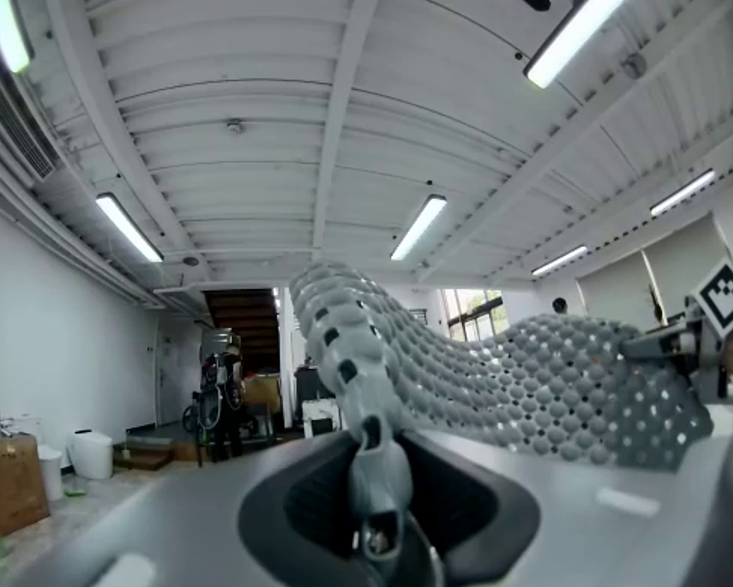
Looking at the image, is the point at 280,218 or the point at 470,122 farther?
the point at 280,218

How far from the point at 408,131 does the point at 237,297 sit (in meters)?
3.53

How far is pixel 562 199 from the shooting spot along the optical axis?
7.390 ft

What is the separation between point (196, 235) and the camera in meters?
2.38

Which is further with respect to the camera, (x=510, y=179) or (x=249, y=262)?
(x=249, y=262)

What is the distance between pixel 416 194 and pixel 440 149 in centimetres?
58.9

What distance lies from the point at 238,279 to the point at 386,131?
2.80 metres

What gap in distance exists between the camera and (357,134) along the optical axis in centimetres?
160.7

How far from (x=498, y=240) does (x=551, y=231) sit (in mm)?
919

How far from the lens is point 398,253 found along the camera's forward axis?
9.147 ft

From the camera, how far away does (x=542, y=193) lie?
2.19 meters

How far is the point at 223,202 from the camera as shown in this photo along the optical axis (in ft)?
6.67

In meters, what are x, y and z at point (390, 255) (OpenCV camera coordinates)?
(0.303, -0.491, 2.864)

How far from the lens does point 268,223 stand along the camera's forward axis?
246.6 cm

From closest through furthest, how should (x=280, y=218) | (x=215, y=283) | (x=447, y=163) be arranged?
(x=447, y=163) < (x=280, y=218) < (x=215, y=283)

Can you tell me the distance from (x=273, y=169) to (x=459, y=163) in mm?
1674

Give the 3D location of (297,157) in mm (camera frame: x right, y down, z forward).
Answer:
(-579, -1140, 1737)

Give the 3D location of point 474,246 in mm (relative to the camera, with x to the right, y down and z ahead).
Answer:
(1702, -776, 3362)

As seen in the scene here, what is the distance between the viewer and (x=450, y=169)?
1.97 m

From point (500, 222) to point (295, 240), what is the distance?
2731mm

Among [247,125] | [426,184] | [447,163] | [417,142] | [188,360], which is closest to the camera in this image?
[247,125]

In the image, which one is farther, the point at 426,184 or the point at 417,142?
the point at 426,184

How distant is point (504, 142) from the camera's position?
1636 mm
